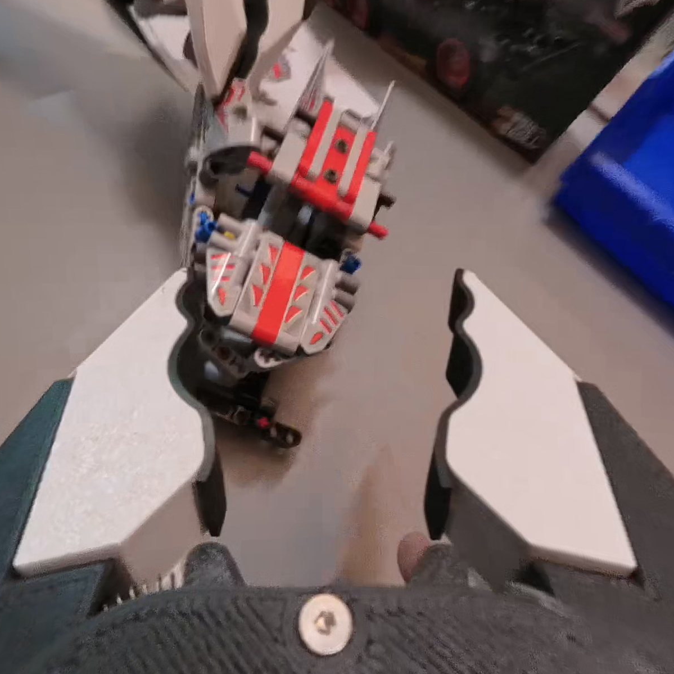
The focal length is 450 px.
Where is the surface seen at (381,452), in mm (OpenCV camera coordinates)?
(21, 54, 222)

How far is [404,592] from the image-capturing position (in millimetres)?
55

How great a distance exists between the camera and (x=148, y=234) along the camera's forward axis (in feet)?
0.753

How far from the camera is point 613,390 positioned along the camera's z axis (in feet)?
0.937

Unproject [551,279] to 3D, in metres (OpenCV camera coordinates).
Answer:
(0.146, -0.041, 0.312)

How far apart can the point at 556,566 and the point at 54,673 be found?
5.9 cm

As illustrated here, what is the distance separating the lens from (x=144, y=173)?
0.244 meters

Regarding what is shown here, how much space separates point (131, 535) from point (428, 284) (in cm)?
23.6

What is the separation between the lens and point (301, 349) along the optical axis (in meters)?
0.149

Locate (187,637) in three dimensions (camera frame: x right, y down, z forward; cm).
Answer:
(-1.6, 3.2, 5.0)

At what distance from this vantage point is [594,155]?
295 mm

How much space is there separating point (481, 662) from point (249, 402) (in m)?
0.151

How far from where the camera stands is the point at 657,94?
47.1 centimetres

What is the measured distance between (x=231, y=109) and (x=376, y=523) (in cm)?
18.1

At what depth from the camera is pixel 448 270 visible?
28.5 cm

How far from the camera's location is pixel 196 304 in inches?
4.84
